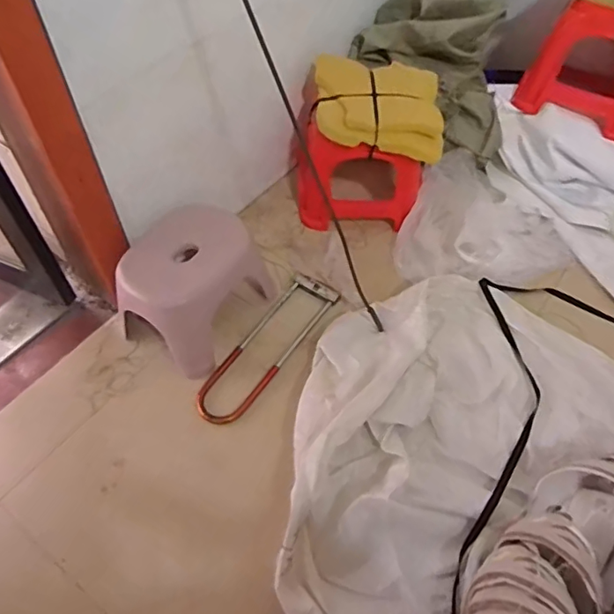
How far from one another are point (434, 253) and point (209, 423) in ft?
2.135

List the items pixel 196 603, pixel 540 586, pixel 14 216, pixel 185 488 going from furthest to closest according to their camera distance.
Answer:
pixel 14 216
pixel 185 488
pixel 196 603
pixel 540 586

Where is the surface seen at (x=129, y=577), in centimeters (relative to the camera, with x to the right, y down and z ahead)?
(-28.2, 43.0, 82.5)

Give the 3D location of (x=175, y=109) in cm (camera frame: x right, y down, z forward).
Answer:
(-25.4, -38.2, 101.0)

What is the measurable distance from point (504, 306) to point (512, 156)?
0.483m

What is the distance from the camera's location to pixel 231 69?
1064mm

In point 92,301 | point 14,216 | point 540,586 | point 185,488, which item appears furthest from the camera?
point 92,301

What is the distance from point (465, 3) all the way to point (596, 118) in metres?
0.441

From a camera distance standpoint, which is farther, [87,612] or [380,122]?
[380,122]

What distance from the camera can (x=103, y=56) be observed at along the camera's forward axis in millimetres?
837

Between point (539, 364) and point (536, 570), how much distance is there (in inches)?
17.63

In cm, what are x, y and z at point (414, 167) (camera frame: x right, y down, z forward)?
(26.4, -34.2, 128.5)

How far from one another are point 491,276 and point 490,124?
1.442 ft

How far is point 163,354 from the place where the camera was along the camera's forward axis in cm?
108.1

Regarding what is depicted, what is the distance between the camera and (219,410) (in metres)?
0.998

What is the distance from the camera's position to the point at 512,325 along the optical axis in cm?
109.6

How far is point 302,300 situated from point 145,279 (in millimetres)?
342

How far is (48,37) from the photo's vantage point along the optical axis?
78.1 cm

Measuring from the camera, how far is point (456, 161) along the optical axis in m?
1.393

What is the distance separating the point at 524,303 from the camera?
117.6cm

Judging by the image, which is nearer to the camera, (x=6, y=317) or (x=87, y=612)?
(x=87, y=612)

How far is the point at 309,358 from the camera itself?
1.080m

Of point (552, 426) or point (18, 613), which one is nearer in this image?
point (18, 613)
